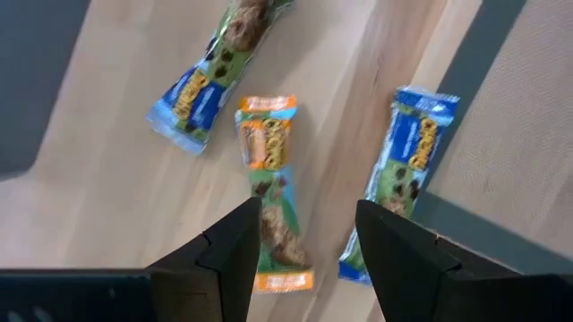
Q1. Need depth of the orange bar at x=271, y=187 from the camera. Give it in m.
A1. 0.193

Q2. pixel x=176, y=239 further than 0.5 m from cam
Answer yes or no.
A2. no

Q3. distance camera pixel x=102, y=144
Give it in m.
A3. 0.208

